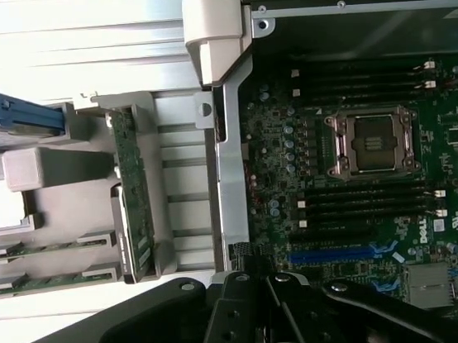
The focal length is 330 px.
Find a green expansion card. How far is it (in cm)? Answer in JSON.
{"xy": [130, 200], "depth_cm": 29.6}
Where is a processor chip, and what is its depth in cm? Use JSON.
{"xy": [374, 150], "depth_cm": 34.9}
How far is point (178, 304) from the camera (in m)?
0.092
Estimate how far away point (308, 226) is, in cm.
34.9
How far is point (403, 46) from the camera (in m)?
0.323
